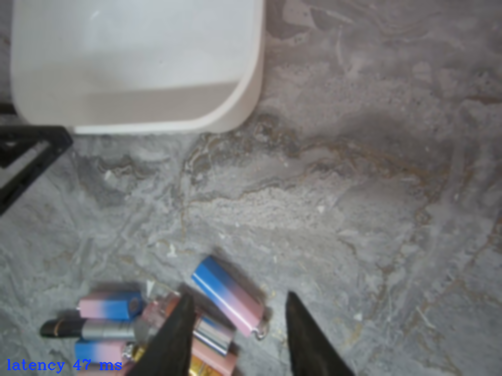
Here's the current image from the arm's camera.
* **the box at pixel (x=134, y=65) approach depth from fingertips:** 20 cm.
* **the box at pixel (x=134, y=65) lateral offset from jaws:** Left: 12 cm.
